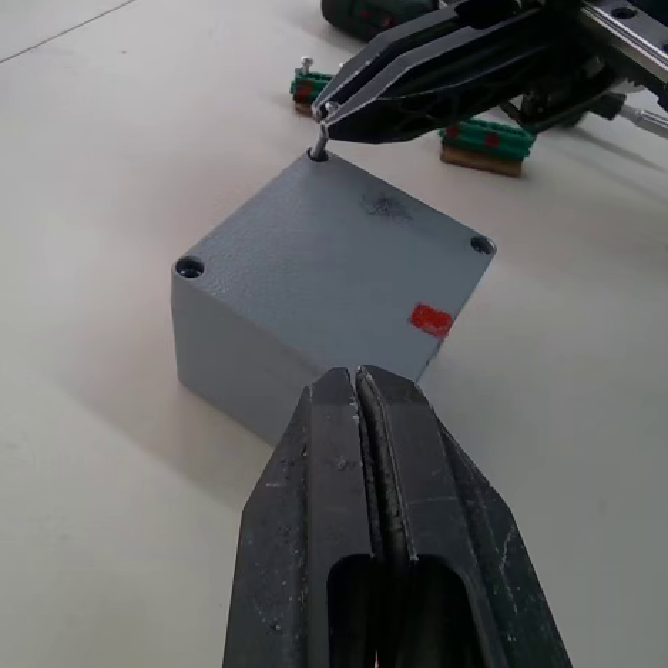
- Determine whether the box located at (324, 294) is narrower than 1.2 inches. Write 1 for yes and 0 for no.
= 0
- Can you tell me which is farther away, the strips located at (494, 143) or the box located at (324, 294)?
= strips
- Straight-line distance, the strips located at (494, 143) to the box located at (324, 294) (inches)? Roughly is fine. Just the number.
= 7
